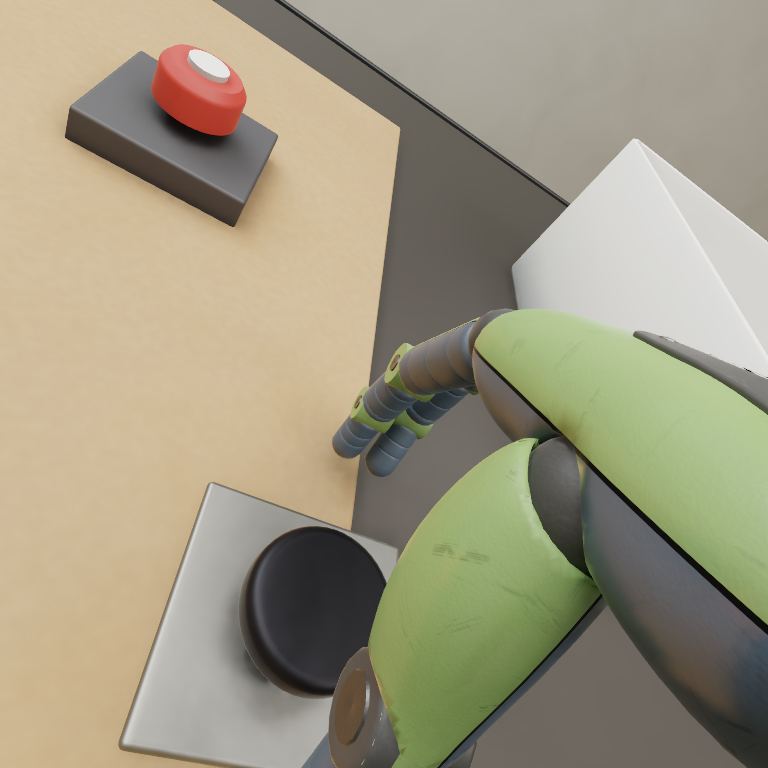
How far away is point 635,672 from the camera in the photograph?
0.929 feet

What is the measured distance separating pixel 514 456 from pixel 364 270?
0.275 m

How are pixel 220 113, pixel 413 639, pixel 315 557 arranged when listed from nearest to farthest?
pixel 413 639
pixel 315 557
pixel 220 113

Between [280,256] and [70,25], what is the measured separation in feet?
0.638

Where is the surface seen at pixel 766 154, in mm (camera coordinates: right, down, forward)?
(1696, -1018, 2378)

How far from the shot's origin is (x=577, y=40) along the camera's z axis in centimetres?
211.6

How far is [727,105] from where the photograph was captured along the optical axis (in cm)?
224.7

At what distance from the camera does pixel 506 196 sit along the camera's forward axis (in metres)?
0.599

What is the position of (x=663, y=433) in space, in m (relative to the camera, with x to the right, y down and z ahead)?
(0.035, 0.006, 0.066)

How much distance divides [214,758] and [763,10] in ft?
9.188

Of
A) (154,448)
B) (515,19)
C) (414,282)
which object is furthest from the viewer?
(515,19)

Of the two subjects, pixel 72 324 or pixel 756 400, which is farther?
pixel 72 324

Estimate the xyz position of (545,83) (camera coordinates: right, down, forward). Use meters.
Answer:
(0.673, -1.252, 2.235)

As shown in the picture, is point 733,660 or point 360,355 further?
point 360,355

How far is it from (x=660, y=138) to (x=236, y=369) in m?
2.700

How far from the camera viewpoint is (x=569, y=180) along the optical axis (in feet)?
8.287

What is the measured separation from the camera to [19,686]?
0.142 meters

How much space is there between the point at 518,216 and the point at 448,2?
6.412 feet

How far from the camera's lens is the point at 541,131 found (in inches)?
93.49

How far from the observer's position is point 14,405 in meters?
0.182

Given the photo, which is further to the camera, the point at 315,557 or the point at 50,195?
the point at 50,195

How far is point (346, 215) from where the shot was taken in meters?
0.370

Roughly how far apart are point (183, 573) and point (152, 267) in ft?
0.470
